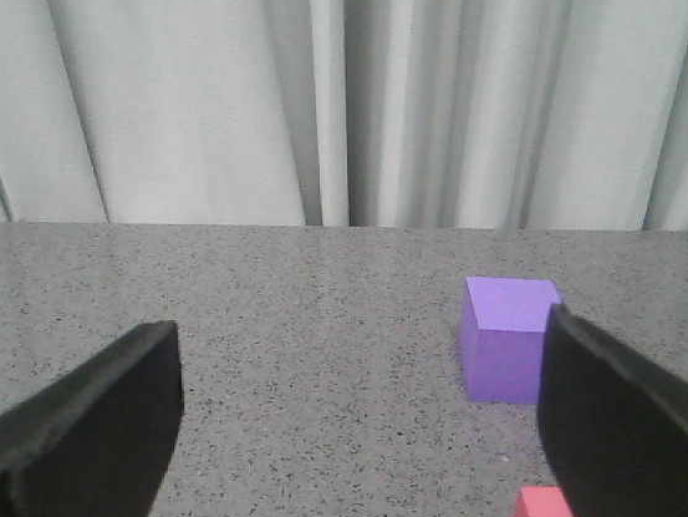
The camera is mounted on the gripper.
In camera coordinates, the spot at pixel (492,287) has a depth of 0.43 meters.
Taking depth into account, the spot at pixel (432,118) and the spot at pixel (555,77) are 0.13 meters apart.
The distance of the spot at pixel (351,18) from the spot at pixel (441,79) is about 0.11 meters.
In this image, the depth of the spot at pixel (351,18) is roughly 0.56 meters.
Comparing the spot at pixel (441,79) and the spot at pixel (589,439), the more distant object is the spot at pixel (441,79).
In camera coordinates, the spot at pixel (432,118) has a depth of 0.61 meters.
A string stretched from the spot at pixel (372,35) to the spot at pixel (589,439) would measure 0.52 meters.
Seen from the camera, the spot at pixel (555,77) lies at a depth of 0.59 meters.
